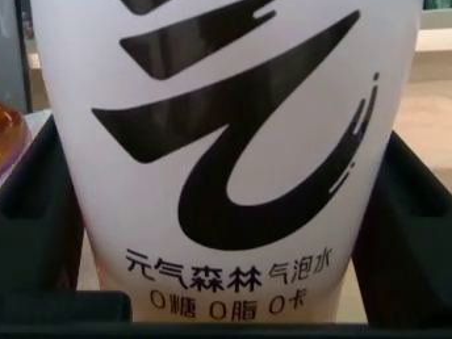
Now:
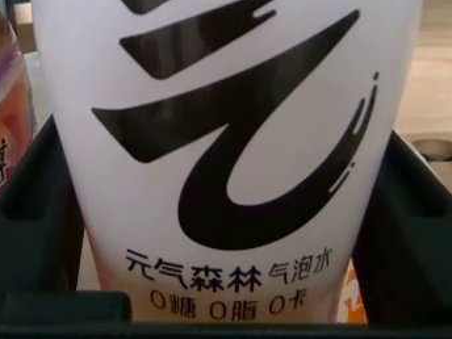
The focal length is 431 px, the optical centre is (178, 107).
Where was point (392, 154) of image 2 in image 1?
on the gripper
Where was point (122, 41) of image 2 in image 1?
on the gripper
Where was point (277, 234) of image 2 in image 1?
on the gripper
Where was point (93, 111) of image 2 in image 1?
on the gripper
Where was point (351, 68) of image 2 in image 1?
on the gripper
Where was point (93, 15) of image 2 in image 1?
on the gripper
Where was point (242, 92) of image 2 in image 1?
on the gripper
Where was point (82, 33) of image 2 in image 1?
on the gripper
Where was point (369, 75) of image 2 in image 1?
on the gripper
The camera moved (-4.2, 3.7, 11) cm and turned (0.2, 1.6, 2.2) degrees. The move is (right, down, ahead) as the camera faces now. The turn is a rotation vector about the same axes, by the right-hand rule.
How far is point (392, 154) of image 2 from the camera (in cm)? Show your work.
Same point in image 1: it moves with the camera, so can't triangulate
Depth by eye ≈ 9.6 cm
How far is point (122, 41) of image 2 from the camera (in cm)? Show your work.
Same point in image 1: it moves with the camera, so can't triangulate
Depth by eye ≈ 6.1 cm
